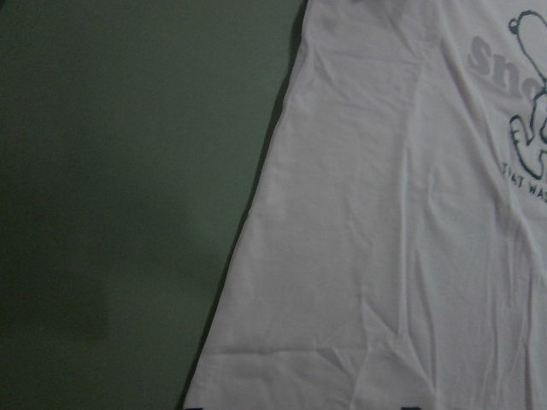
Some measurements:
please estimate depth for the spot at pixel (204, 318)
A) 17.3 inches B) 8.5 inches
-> B)
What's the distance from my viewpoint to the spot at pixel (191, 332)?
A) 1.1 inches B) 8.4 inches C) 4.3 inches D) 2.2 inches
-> B)
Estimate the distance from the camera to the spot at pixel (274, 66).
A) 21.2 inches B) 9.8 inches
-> B)
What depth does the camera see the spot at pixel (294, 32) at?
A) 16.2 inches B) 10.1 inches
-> B)
